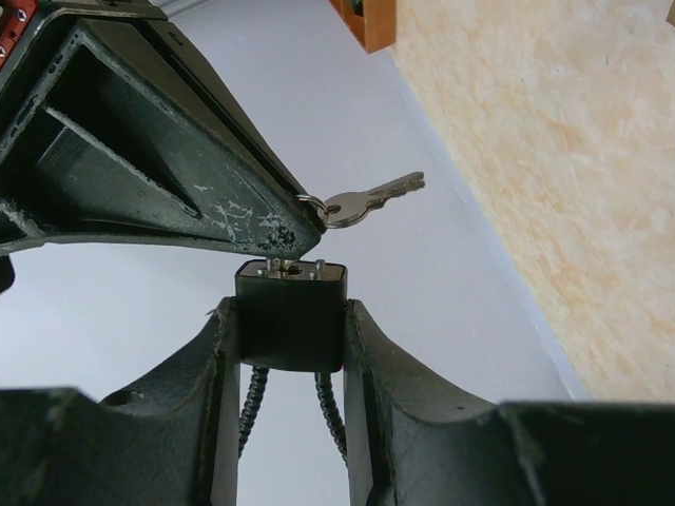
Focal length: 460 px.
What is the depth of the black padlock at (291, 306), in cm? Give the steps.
Physical size ≈ 3.3 cm
Edge pixels: (291, 263), (291, 370)
Apparent size = 370 − 263 = 107 px
Depth = focal length × physical size ÷ apparent size = 460 × 3.3 ÷ 107 = 14.2 cm
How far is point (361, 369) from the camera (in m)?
0.091
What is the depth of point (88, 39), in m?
0.101
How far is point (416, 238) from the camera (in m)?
0.711
